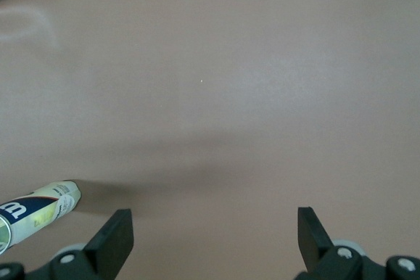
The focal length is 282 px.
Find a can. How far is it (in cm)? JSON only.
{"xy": [37, 209], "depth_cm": 50.8}
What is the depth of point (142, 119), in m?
0.643
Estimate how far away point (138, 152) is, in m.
0.644
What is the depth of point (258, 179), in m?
0.638
